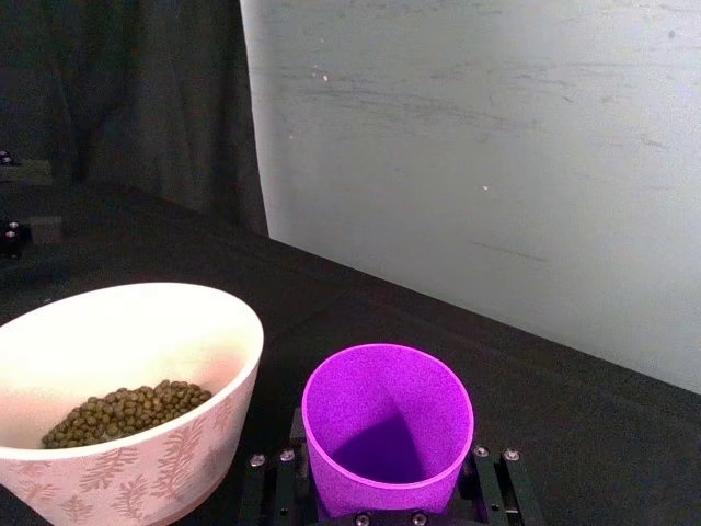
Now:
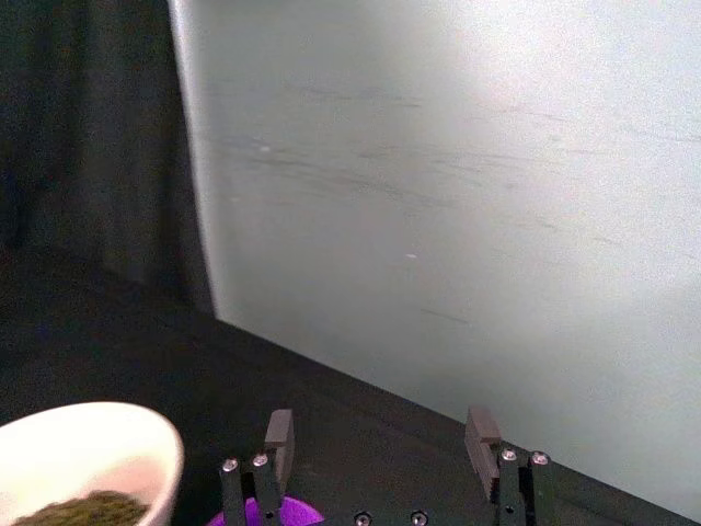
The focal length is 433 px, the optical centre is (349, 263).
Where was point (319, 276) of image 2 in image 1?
[379, 214]
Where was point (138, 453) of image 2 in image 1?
[211, 340]
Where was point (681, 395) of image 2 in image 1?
out of view
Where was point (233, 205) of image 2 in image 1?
[290, 142]
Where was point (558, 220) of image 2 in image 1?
[664, 136]
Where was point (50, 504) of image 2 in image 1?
[121, 389]
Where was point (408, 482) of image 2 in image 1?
[503, 397]
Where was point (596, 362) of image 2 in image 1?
[700, 302]
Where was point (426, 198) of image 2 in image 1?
[504, 121]
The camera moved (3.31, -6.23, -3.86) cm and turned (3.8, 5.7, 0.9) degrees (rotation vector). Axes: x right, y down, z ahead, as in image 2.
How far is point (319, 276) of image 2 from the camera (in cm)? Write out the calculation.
In image 1: (379, 214)
Lens distortion: small
With the camera's turn undone = (379, 214) rotated by (-3.8, -5.7, -0.9) degrees = (335, 243)
Shift in y = 243 - 276 = -33 px
Pixels from centre = 243 - 263 = -20 px
Depth = (focal length · move down - pixels from centre · move ahead) / shift = (433 · (-6.23) - (-20) · (-3.86)) / (-33) = (-2697.59 - 77.2) / (-33) = -2774.79 / (-33) = 84.1 cm
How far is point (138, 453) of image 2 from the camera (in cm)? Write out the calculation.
In image 1: (211, 340)
Lens distortion: small
With the camera's turn undone = (211, 340) rotated by (-3.8, -5.7, -0.9) degrees = (161, 376)
Shift in y = 376 - 453 = -77 px
Pixels from centre = 376 - 263 = 113 px
Depth = (focal length · move down - pixels from centre · move ahead) / shift = (433 · (-6.23) - 113 · (-3.86)) / (-77) = (-2697.59 - (-436.18)) / (-77) = -2261.41 / (-77) = 29.4 cm
